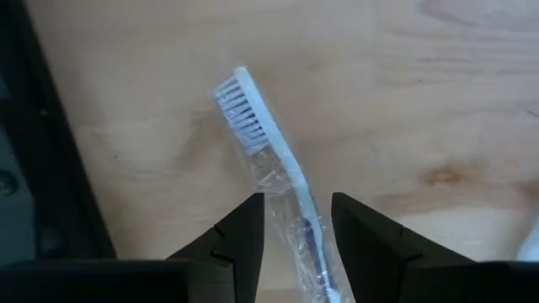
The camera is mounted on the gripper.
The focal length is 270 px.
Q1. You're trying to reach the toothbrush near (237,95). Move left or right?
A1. Left, as far as I can tell.

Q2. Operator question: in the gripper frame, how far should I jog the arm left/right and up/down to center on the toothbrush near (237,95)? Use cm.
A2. It's 2.5 centimetres left and 3.9 centimetres up.

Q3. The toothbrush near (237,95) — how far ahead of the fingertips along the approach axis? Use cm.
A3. Approx. 1.8 centimetres.

